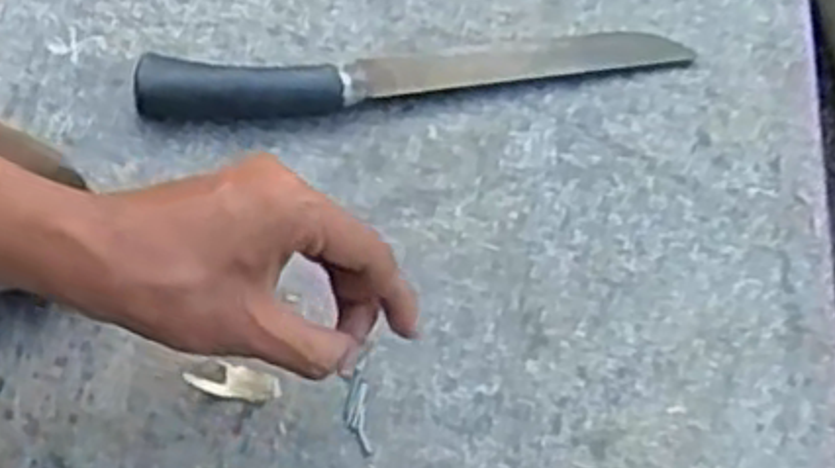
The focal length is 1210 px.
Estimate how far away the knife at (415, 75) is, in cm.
63.5
